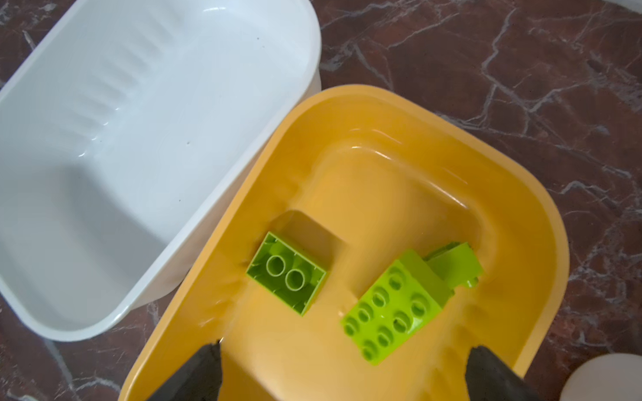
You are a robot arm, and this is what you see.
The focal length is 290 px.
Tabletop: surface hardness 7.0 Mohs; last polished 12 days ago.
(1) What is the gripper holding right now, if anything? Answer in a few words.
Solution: Nothing, it's empty
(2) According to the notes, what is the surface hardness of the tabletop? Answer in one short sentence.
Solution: The tabletop's surface hardness is 7.0 Mohs.
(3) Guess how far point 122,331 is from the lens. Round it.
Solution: about 24 centimeters
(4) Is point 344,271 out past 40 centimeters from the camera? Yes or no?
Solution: no
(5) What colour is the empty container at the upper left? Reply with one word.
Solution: White
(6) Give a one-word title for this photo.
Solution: Bricks
